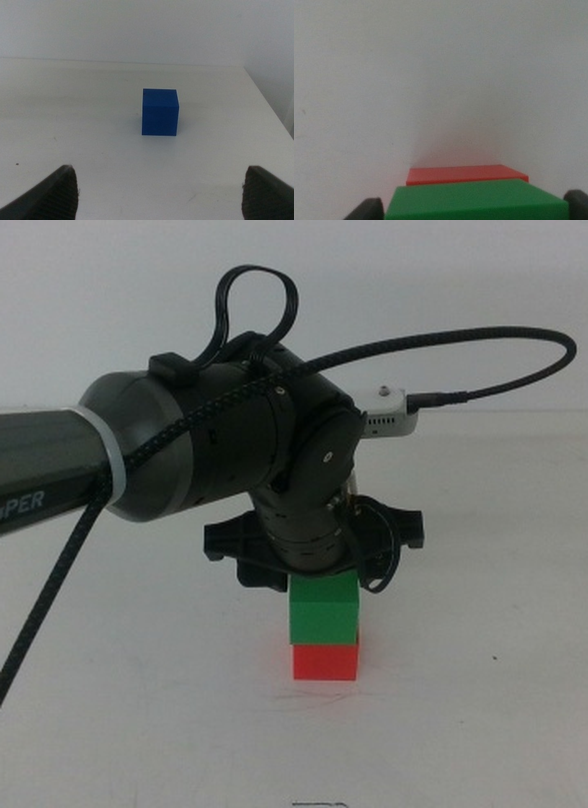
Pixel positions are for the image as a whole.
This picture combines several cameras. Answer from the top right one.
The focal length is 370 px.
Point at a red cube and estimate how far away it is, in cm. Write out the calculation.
Location: (466, 175)
Edge pixels: (407, 176), (521, 172)
Apparent span = √((521 − 407)² + (176 − 172)²) = 114 px
Actual span ≈ 6.0 cm
Depth = focal length × actual span ÷ apparent span = 370 × 6.0 ÷ 114 = 19.5 cm
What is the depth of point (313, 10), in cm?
18.9
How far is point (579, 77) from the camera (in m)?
0.204
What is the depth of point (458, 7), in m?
0.197
